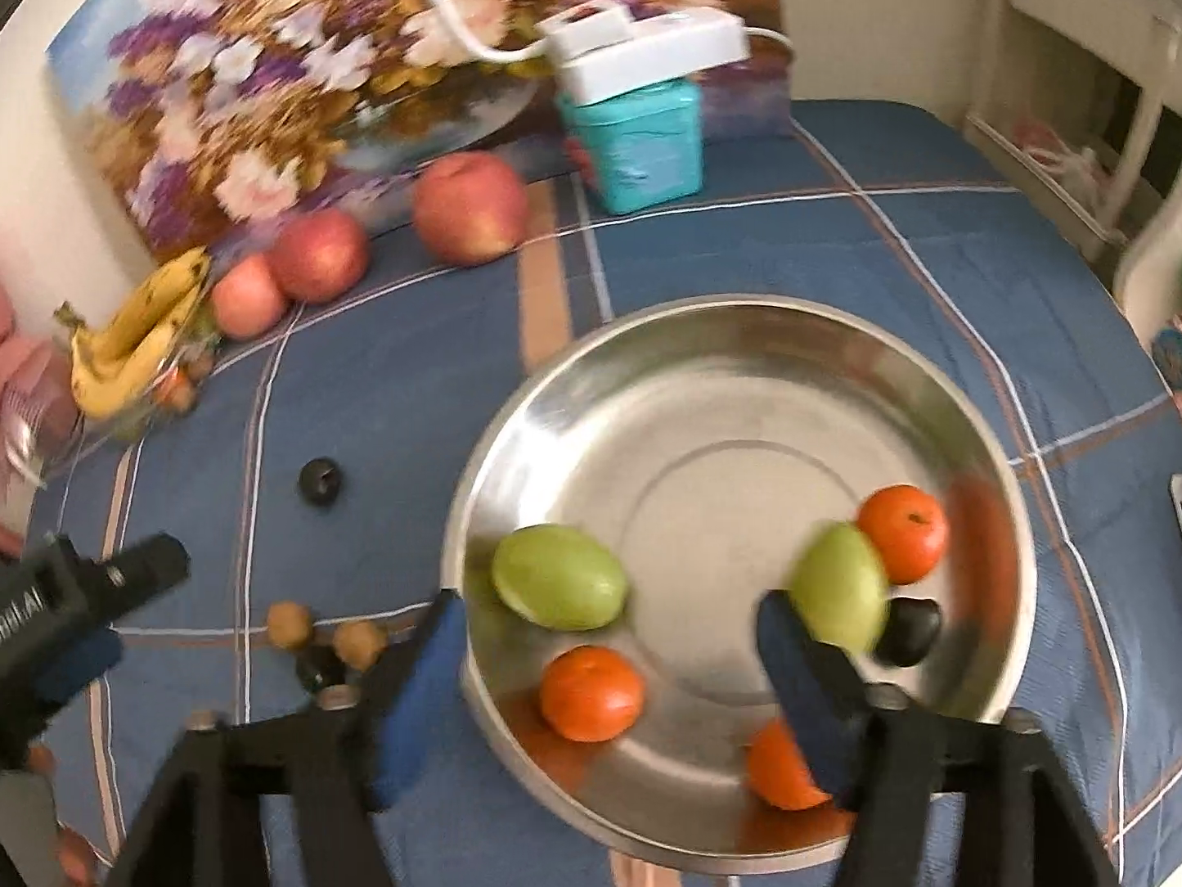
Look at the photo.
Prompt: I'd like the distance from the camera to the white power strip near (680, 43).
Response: 21.1cm, roughly.

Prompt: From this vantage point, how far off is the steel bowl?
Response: Roughly 22.3cm from the viewpoint.

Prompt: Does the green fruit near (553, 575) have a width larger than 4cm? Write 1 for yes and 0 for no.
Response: 1

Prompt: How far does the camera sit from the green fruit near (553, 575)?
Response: The green fruit near (553, 575) sits about 17.3cm away.

